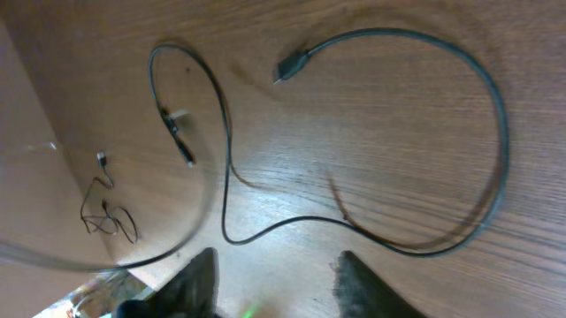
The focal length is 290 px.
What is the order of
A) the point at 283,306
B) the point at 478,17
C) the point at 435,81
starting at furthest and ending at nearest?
the point at 283,306 → the point at 435,81 → the point at 478,17

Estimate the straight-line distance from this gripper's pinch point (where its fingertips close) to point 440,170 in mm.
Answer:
157

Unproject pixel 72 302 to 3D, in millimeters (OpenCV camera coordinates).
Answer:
(-1542, 1071, 2103)

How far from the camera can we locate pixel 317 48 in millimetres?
219

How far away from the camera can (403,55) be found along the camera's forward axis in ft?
0.62

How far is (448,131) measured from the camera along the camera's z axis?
0.618ft

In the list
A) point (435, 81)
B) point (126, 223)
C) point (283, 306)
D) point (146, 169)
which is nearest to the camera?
point (435, 81)

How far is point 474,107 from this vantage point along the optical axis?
175 mm

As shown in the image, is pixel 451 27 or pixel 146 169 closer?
pixel 451 27

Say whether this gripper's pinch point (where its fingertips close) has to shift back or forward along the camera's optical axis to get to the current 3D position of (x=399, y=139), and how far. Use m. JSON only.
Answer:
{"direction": "forward", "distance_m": 0.115}

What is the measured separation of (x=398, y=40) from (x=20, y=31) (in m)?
0.76

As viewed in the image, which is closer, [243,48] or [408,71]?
[408,71]

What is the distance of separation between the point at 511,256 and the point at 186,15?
34.7 centimetres

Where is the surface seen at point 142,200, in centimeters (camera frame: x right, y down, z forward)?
(-26.1, 8.0, 54.3)

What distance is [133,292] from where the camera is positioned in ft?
7.30

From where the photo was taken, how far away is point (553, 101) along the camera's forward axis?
153mm

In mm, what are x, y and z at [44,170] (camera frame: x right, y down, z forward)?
(-599, 30, 721)

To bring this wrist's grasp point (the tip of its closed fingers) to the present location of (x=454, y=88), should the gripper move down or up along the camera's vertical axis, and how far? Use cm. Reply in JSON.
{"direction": "up", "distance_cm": 7.8}

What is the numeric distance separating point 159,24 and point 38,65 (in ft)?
1.57

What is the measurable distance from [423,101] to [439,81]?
0.62 inches

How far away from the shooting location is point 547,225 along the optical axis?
0.576 ft

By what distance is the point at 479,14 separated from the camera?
0.16 metres

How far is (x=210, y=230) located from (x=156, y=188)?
0.13 meters

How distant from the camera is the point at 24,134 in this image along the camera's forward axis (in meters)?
0.69

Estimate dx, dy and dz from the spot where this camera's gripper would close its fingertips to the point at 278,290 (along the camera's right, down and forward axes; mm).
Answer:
(-3, 142, 288)

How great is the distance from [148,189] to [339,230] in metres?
0.37
